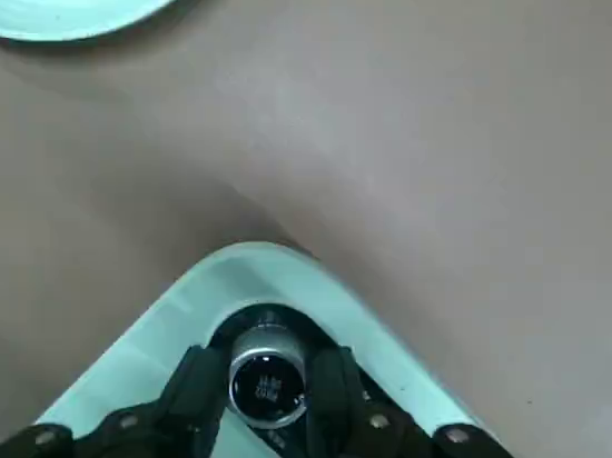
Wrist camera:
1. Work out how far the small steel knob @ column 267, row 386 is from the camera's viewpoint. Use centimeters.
15.1 cm
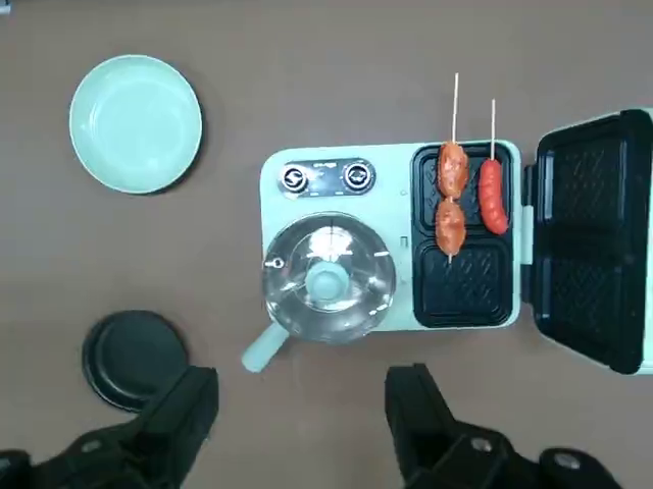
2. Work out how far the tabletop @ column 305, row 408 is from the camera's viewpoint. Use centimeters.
62.7 cm
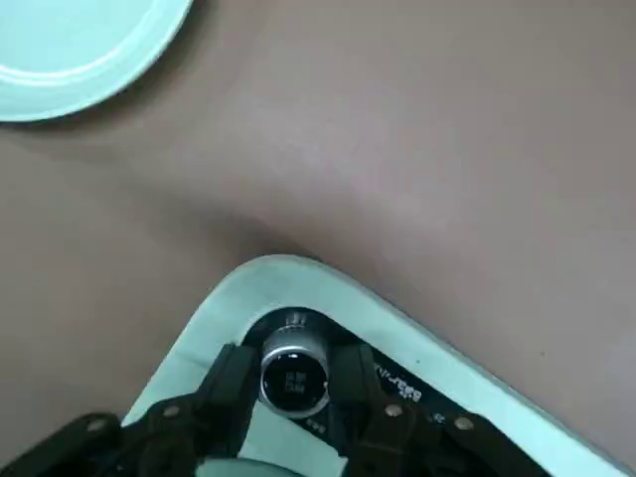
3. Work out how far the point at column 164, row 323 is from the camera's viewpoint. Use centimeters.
22.7 cm
